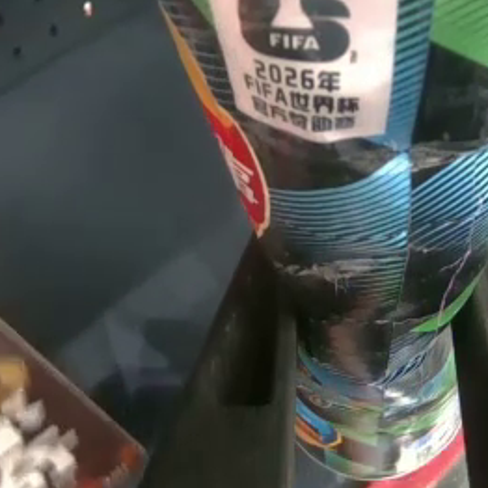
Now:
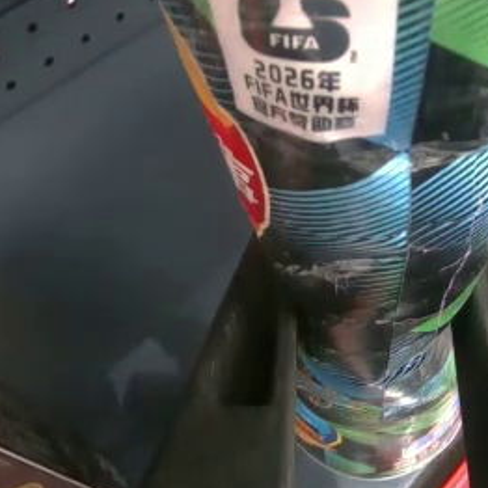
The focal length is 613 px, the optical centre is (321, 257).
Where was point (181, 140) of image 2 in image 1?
[177, 106]
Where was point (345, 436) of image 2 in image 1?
moved
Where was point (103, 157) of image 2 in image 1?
[102, 120]
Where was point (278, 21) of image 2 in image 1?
on the gripper
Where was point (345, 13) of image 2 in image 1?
on the gripper
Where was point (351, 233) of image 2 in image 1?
on the gripper
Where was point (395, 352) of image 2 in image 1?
on the gripper
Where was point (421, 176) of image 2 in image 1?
on the gripper
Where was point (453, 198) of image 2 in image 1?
on the gripper
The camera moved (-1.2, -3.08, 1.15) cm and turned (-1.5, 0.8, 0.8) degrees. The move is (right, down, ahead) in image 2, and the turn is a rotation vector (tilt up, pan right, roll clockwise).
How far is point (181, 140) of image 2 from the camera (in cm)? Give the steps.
Match in image 1: (177, 106)
Lens distortion: small
Corrected for the turn = (177, 106) rotated by (1.5, -0.8, -0.8) degrees = (165, 90)
Disparity in y = 90 - 140 = -50 px
Pixels from centre = 90 - 257 = -167 px
Depth = (focal length * move down - pixels from centre * move ahead) / disparity = (613 * (-3.08) - (-167) * 1.15) / (-50) = (-1888.04 - (-192.05)) / (-50) = -1695.99 / (-50) = 33.9 cm
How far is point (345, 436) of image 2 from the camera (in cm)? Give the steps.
Match in image 1: it moved, so can't triangulate
Depth ~ 12.8 cm
